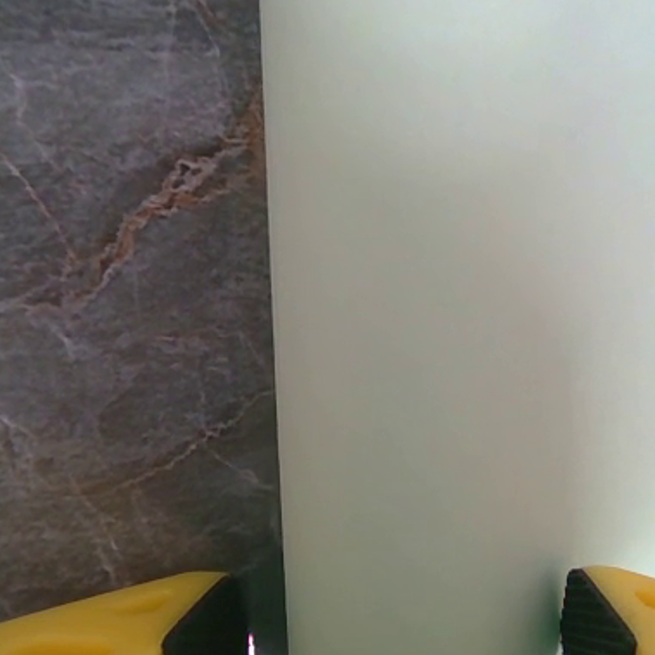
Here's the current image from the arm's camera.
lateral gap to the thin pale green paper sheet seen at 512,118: 1.5 cm to the right
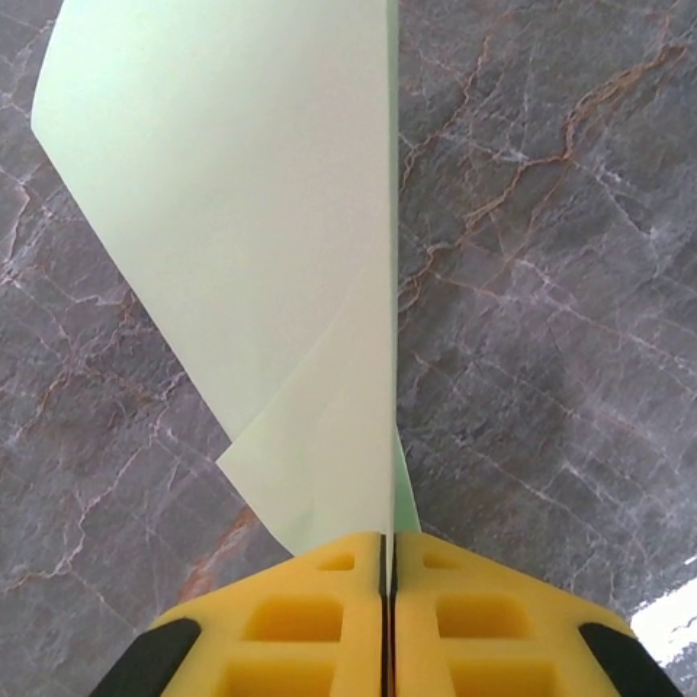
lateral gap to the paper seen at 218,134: 3.9 cm to the left
